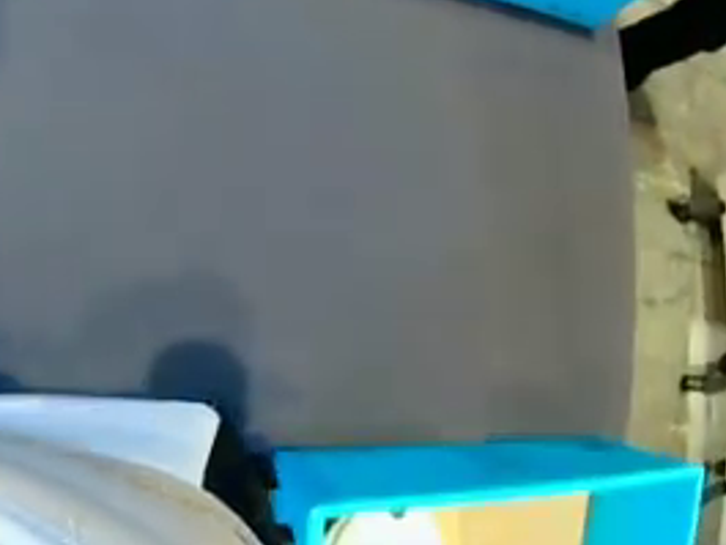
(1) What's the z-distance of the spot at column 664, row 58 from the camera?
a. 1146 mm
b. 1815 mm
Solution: a
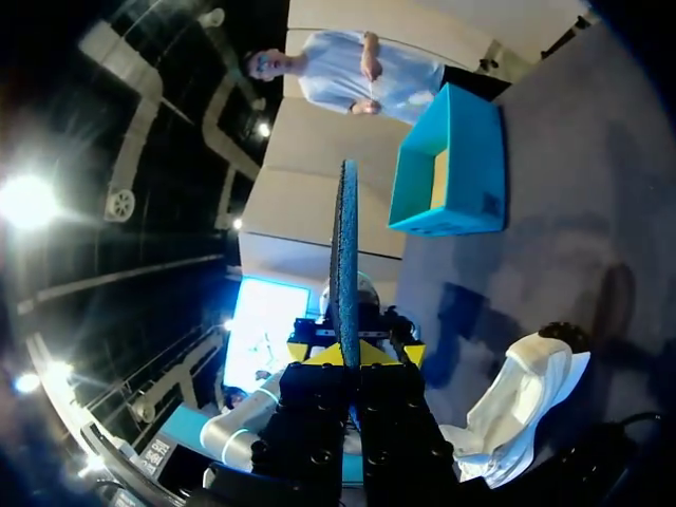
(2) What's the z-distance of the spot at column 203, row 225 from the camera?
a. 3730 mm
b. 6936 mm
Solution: a
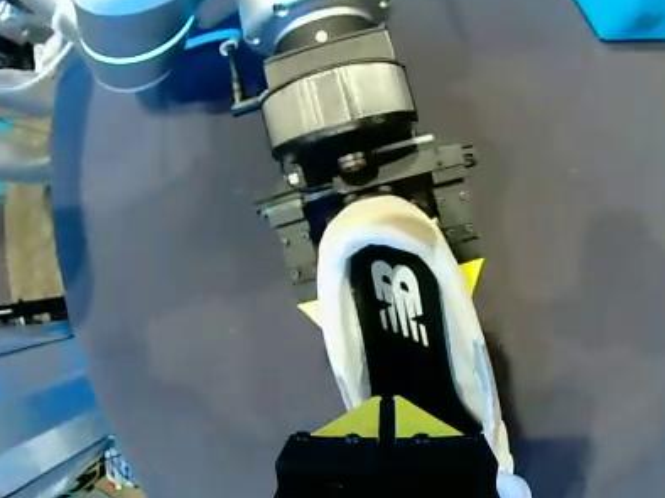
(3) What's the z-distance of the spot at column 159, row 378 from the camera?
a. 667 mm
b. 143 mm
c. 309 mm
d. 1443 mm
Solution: c
